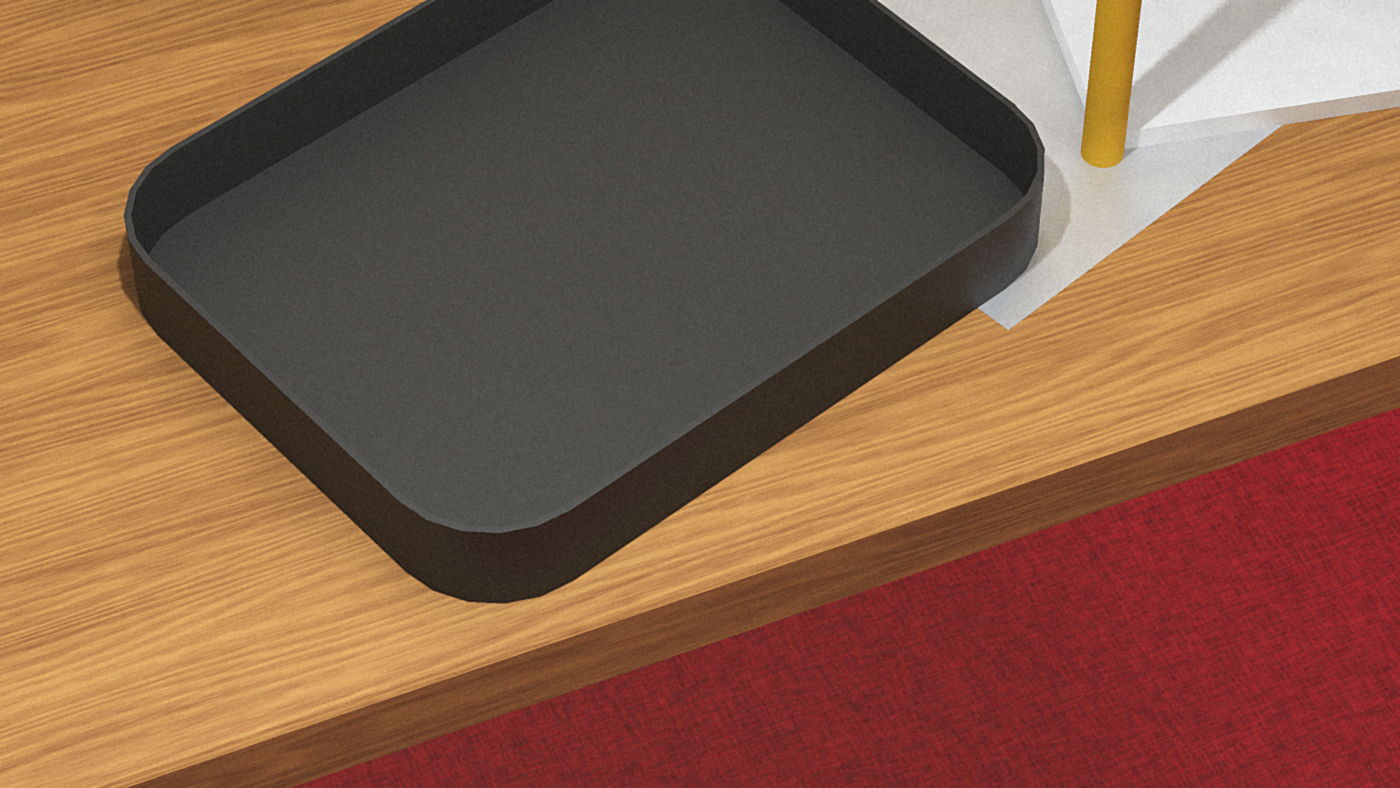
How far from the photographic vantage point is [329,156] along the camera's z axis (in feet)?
3.92

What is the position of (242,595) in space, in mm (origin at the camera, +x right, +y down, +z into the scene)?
(-132, 58, 1083)

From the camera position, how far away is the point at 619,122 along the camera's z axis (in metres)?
1.21

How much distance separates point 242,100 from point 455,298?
0.12 m

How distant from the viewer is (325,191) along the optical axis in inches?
46.67

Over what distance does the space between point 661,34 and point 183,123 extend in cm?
15.8

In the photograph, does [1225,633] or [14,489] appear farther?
[1225,633]

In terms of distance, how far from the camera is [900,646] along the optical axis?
7.317ft

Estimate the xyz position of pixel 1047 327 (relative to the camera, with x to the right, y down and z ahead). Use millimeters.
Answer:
(107, -20, 1151)

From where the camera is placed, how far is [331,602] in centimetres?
108.2

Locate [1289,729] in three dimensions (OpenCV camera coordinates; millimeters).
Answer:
(344, 196, 2190)

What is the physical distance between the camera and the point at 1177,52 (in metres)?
1.22

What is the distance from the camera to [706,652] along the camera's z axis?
222.8 centimetres

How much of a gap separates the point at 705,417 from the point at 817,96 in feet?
0.55

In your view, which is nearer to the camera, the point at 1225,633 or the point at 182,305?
the point at 182,305

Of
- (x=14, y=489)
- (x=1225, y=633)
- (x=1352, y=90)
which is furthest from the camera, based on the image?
(x=1225, y=633)

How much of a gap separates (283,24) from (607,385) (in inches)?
7.69

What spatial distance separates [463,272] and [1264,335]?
247 millimetres

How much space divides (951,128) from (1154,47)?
0.248 feet

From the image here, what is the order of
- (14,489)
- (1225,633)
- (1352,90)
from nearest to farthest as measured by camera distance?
(14,489) → (1352,90) → (1225,633)

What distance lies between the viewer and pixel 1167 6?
48.56 inches

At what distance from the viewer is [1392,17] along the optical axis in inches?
48.42
